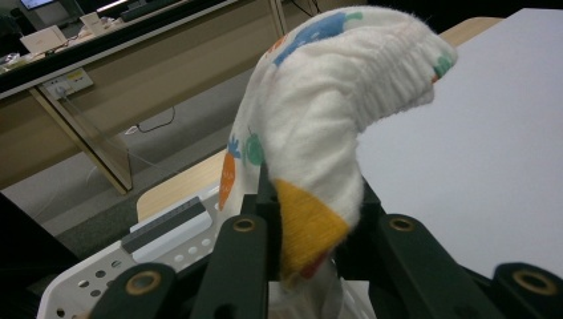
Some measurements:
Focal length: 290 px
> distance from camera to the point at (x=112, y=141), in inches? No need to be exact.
Around 76 in.
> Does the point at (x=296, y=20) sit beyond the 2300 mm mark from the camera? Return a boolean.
false
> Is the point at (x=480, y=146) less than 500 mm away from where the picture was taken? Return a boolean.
true
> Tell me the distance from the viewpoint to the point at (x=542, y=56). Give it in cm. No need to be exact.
The depth is 45 cm.
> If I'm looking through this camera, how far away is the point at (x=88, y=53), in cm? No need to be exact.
That's 122 cm.
